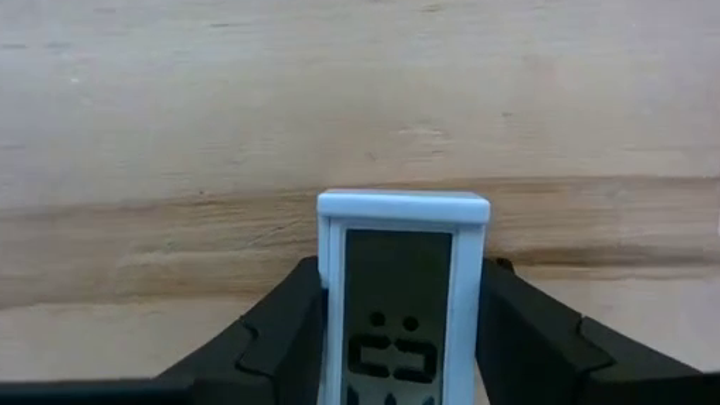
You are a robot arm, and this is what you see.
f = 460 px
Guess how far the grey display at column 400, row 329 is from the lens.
3.7 in

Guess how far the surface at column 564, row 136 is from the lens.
4.1 in

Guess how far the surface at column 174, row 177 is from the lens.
4.0 in

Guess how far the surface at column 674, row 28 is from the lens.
4.0 in

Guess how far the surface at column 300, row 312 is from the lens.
3.1 in

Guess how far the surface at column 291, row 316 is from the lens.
3.0 in

